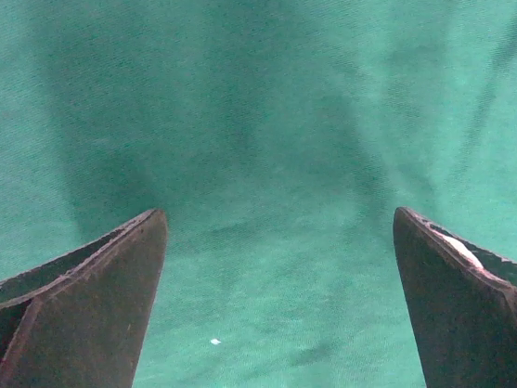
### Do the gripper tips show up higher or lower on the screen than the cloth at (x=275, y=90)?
The gripper tips are lower in the 2D image.

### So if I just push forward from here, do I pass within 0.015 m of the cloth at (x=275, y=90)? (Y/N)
N.

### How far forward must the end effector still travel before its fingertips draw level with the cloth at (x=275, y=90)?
Still 3.5 cm.

